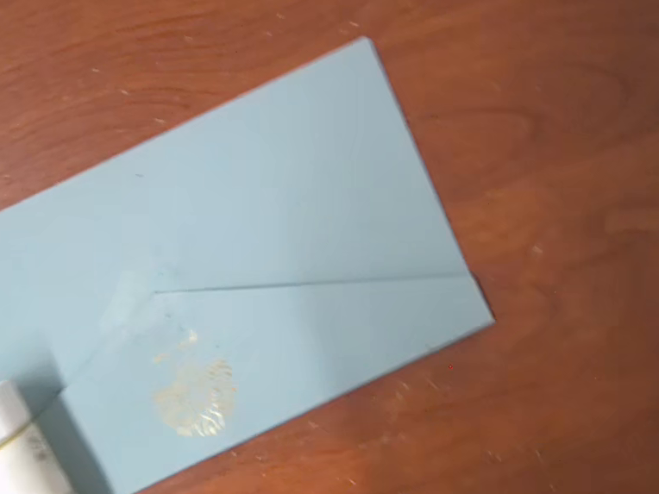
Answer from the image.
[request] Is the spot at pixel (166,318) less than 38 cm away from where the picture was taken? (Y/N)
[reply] Y
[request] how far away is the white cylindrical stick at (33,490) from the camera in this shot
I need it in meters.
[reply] roughly 0.180 m
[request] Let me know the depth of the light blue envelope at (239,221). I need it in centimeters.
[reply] roughly 21.8 cm
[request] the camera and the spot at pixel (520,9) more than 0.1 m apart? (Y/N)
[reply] Y
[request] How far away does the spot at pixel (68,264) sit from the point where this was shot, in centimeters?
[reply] roughly 20.5 cm
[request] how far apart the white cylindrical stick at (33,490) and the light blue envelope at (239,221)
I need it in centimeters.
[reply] roughly 11.5 cm
